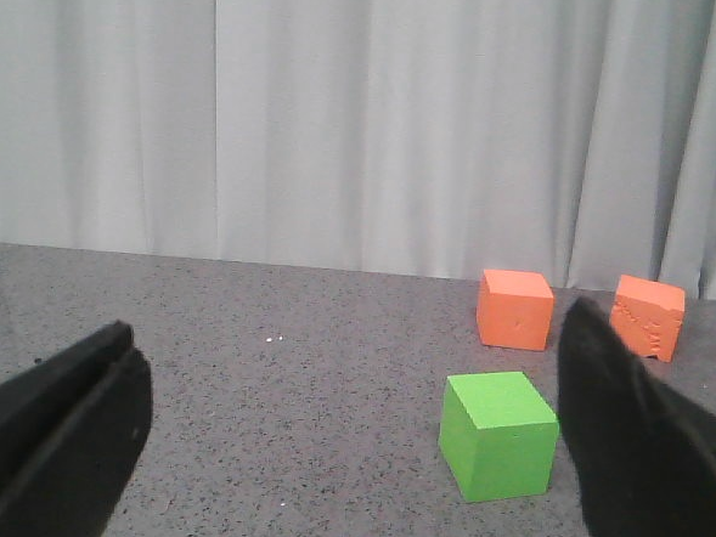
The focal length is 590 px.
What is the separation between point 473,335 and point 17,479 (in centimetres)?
58.1

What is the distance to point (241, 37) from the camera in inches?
26.23

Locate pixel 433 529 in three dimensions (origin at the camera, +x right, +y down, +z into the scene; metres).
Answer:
(0.049, 0.168, 0.395)

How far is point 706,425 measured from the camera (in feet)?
0.236

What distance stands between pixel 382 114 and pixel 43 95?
15.79 inches

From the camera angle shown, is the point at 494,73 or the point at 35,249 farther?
the point at 35,249

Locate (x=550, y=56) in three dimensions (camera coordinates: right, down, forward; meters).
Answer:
(0.215, -0.237, 0.655)

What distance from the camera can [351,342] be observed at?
601mm

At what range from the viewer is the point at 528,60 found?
657 mm

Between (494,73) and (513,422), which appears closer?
(513,422)

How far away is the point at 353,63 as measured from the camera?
26.54 inches

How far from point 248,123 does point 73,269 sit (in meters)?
0.271

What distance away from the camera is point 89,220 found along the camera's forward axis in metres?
0.762

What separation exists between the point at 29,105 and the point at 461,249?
547 millimetres

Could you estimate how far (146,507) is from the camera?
400 mm

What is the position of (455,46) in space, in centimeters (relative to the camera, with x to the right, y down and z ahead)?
(10.9, -25.0, 66.1)

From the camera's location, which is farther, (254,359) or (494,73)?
(494,73)

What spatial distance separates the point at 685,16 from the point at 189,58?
1.781 feet

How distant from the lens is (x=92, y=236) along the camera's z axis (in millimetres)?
771

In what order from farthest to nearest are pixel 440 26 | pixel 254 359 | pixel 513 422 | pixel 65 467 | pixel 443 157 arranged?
1. pixel 443 157
2. pixel 440 26
3. pixel 254 359
4. pixel 513 422
5. pixel 65 467

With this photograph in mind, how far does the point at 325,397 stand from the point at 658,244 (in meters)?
0.463

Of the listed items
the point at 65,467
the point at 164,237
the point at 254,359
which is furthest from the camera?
the point at 164,237

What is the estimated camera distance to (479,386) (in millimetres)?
433
